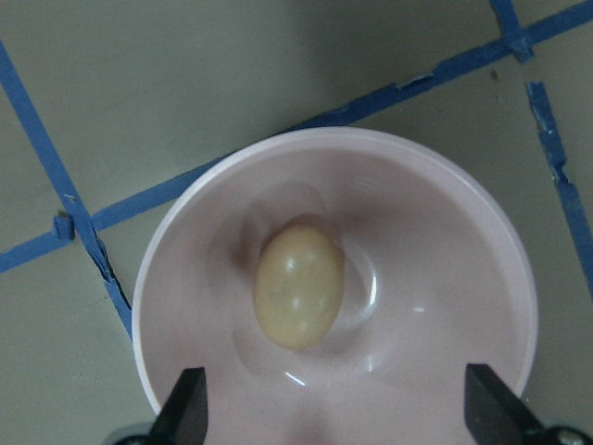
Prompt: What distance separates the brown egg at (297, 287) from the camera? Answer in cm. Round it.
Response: About 19 cm

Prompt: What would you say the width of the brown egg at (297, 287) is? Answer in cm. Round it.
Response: About 4 cm

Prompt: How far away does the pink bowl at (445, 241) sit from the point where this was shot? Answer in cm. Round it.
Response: About 20 cm

